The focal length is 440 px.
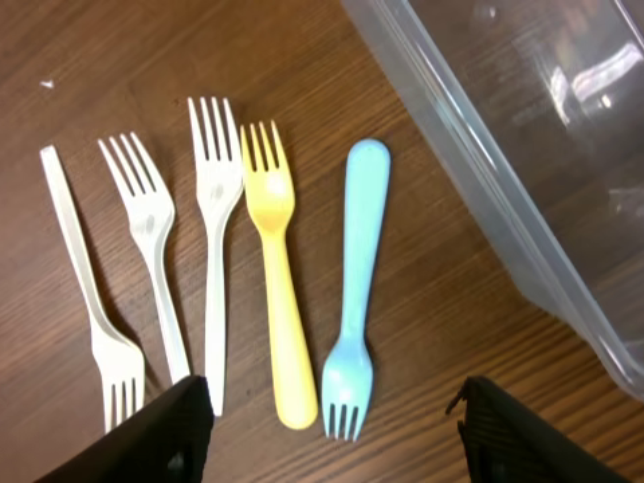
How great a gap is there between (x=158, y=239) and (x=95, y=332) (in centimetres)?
6.3

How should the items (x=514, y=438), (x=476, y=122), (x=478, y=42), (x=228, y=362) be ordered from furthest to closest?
(x=228, y=362), (x=478, y=42), (x=476, y=122), (x=514, y=438)

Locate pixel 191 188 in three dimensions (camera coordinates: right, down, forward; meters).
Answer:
(-0.071, -0.029, 0.240)

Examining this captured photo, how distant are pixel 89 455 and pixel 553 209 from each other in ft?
0.718

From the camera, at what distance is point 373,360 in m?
0.229

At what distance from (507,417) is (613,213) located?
0.611ft

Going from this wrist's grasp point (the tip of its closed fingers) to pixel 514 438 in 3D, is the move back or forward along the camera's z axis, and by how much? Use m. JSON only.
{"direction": "back", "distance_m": 0.028}

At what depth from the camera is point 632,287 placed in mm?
211

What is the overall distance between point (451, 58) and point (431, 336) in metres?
0.143

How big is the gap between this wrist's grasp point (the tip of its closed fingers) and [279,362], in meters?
0.137

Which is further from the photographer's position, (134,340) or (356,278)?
(134,340)

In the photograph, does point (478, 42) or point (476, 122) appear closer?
point (476, 122)

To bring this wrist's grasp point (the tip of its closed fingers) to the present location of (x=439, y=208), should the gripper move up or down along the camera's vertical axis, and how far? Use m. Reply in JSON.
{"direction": "up", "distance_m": 0.051}

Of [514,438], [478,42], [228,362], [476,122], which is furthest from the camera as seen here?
[228,362]

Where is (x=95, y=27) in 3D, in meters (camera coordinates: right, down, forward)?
(-0.125, -0.119, 0.245)

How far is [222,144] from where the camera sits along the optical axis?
23.4 centimetres

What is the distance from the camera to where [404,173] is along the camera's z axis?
0.224 metres

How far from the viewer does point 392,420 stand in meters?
0.228

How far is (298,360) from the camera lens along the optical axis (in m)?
0.225

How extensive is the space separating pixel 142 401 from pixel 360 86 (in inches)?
8.20

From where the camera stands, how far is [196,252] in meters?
0.240

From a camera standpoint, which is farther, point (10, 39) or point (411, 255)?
point (10, 39)

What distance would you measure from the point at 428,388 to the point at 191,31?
0.229m

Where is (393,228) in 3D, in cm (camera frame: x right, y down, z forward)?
(3.7, -0.7, 22.5)

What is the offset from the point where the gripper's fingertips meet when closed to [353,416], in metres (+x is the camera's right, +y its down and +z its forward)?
(0.014, 0.058, 0.132)

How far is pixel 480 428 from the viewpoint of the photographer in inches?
3.26

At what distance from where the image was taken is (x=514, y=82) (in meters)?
0.215
